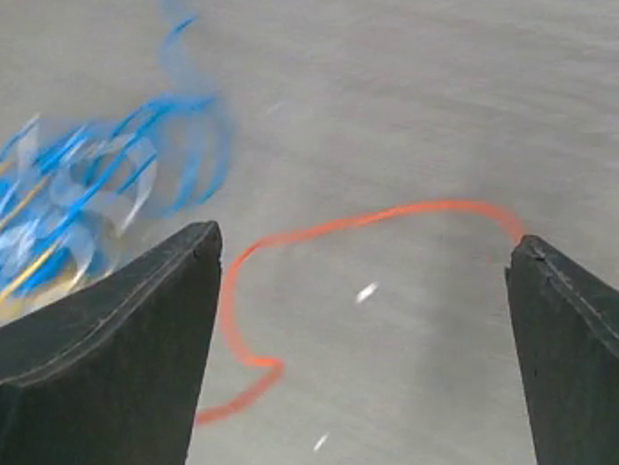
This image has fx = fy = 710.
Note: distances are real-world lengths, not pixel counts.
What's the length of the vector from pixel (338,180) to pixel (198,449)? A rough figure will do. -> ~13 centimetres.
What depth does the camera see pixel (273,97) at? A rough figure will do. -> ~32 centimetres.
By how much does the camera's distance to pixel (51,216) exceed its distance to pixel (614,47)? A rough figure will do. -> ~8 centimetres.
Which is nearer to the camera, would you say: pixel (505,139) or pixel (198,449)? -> Pixel (505,139).
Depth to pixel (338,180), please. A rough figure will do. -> ~30 centimetres.
